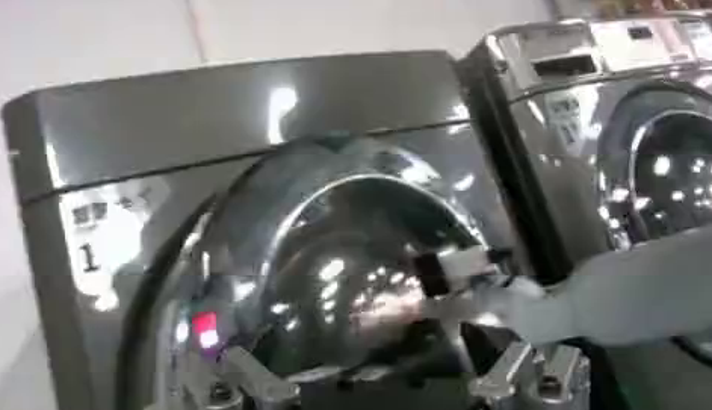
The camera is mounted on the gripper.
estimated 3D distance, point x=62, y=133 to point x=673, y=208: 108 centimeters.
point x=11, y=248 depth: 126 centimeters.
point x=62, y=133 depth: 59 centimeters.
camera-to-point x=481, y=21 distance: 225 centimeters.
more remote of point x=8, y=209 and point x=405, y=34: Point x=405, y=34.
point x=602, y=11 camera distance: 227 centimeters.
